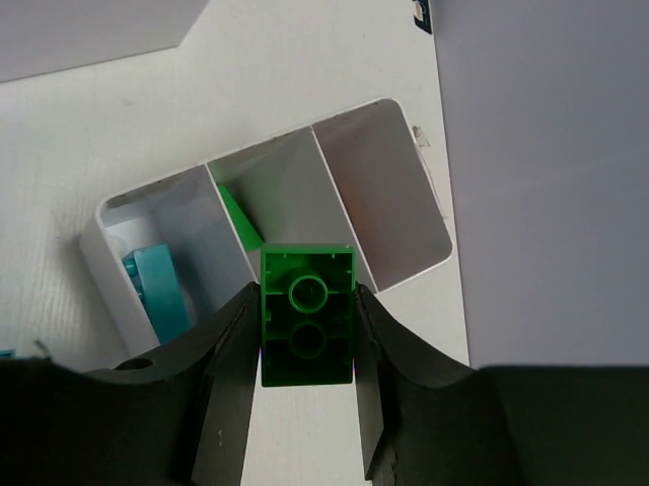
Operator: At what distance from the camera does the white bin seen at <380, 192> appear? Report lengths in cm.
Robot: 23.9 cm.
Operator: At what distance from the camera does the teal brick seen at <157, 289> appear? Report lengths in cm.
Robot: 21.3 cm.
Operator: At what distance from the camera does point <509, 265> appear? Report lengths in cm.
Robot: 41.2 cm.
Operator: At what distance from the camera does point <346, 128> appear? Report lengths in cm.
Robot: 23.2 cm.
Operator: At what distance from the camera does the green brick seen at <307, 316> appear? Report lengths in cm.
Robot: 13.4 cm.
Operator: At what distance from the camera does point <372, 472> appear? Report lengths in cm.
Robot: 8.6 cm.
